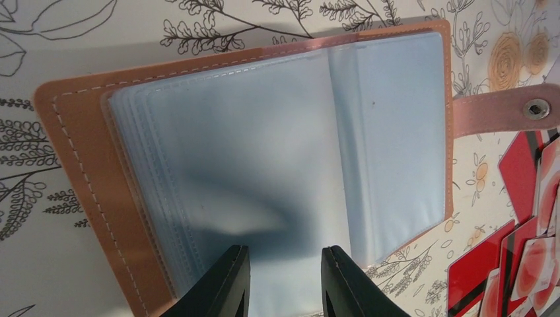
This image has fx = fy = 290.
How far is the point at (212, 63) from the point at (73, 214)? Use inches. A rough figure will do. Just the number.
=> 2
The point at (61, 138) — depth? Use inches. A rough figure will do. Just the number.
=> 3
Depth to the point at (73, 214), please. Use inches. A rough figure will do. Just the number.
=> 3
Estimate the true distance between the point at (119, 267) and the point at (225, 54). Use inches. A rough figure will do. Just the number.
=> 3
From this vantage point, how far off is the point at (212, 63)? Use inches. A rough figure will do. Just the number.
=> 3
At what distance from the camera does the point at (225, 54) appear? Use inches. A rough figure will do. Just the number.
=> 3
Looking at this photo, what's the depth of the point at (174, 288)? Use inches. A rough figure will do. Just the number.
=> 3
